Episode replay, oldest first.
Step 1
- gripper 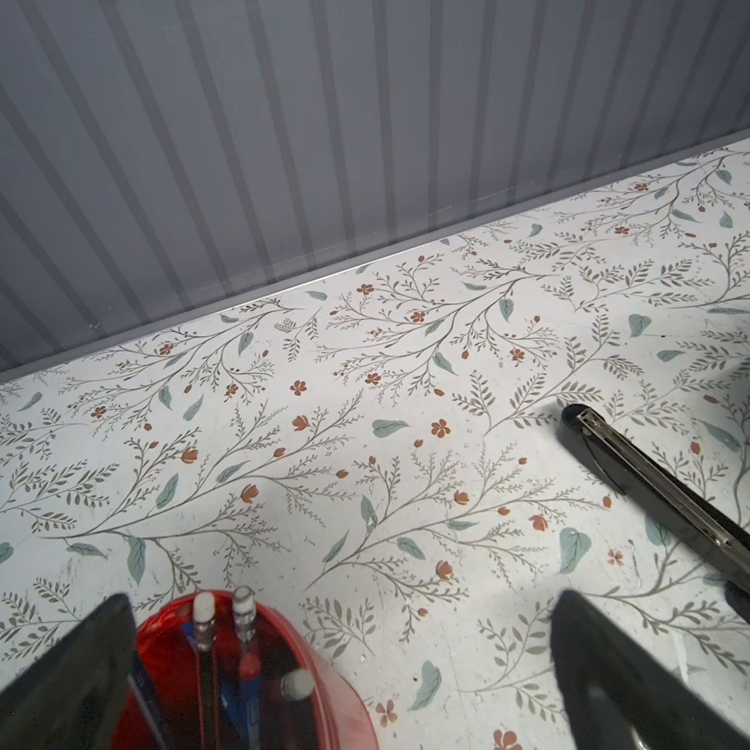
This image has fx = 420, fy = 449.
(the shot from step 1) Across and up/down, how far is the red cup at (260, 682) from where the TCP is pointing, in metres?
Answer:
left: 0.027 m, down: 0.064 m
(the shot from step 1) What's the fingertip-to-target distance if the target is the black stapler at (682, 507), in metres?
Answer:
0.288 m
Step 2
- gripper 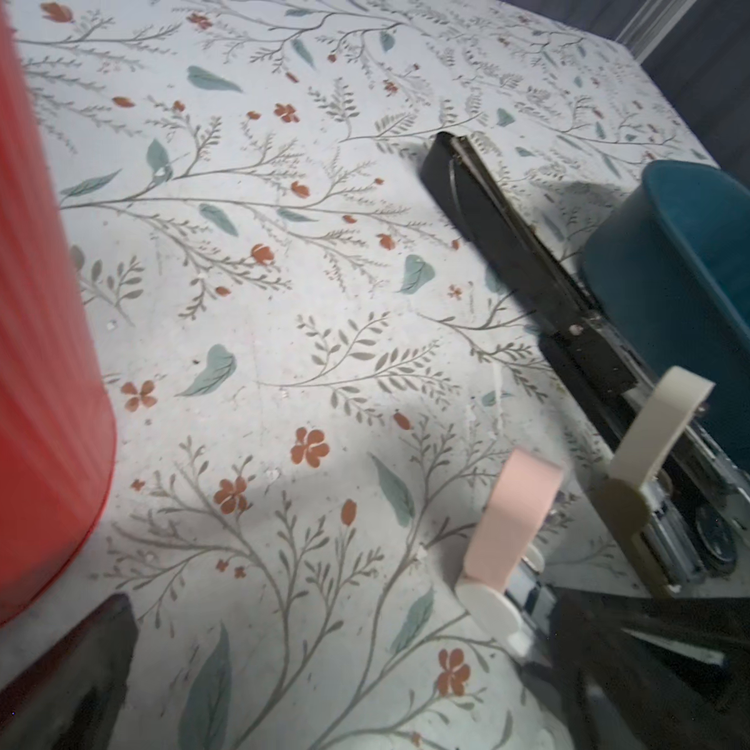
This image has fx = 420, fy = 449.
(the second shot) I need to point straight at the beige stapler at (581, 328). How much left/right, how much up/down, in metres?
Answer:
right: 0.139 m, up: 0.002 m
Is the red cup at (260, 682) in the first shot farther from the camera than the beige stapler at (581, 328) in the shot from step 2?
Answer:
no
